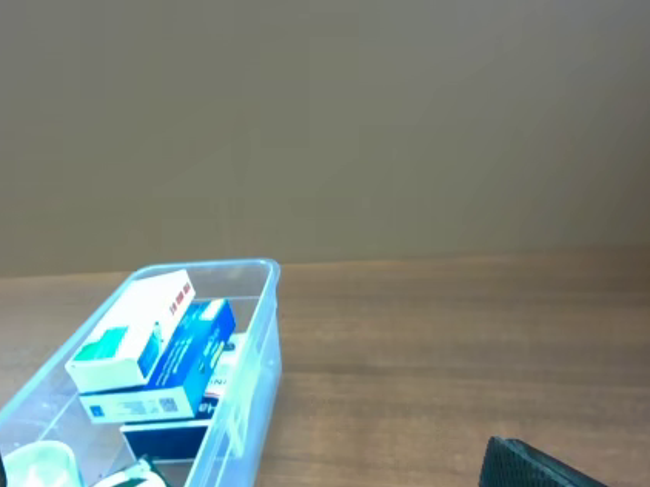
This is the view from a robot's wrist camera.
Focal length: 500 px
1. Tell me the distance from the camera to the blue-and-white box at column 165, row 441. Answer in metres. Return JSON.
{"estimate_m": 0.344}
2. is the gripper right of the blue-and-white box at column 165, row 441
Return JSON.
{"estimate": true}
